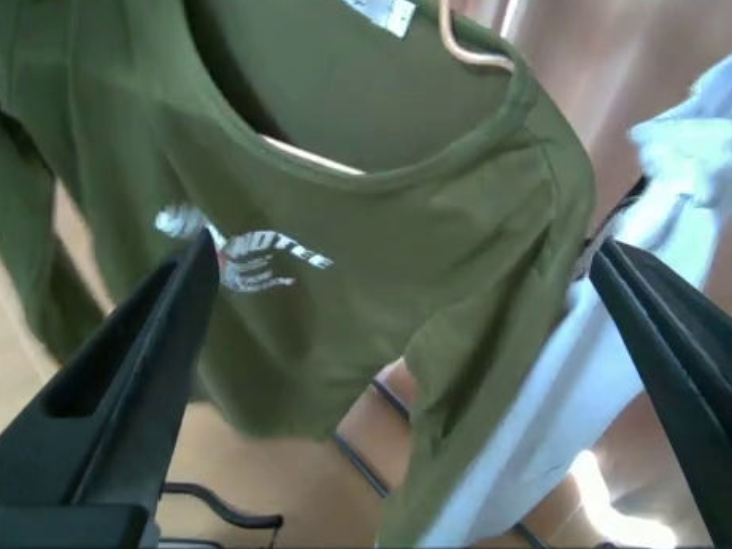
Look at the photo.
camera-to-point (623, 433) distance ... 962 mm
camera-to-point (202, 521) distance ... 1024 mm
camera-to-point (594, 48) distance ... 664 mm
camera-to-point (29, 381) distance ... 1174 mm
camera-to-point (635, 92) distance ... 666 mm
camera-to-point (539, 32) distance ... 683 mm
